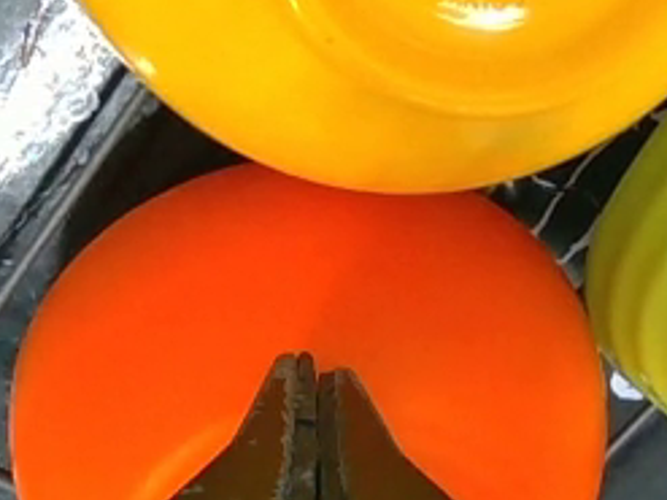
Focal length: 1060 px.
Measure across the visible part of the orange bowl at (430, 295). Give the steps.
Actual span: about 10.0 cm
Edges: (17, 366), (598, 370)
Apparent span = sqrt((598 - 17)^2 + (370 - 366)^2) = 581 px
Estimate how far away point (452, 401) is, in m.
0.160
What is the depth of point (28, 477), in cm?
17.9
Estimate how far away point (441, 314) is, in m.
0.165
